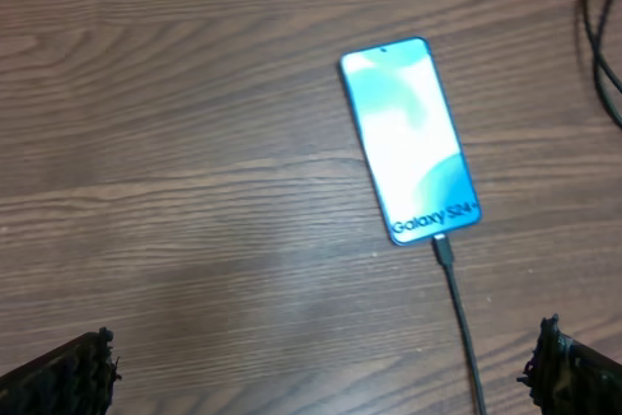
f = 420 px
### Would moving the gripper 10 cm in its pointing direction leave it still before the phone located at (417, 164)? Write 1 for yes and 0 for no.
1

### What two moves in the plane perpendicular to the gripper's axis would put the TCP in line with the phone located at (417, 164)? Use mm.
84 mm to the right and 38 mm down

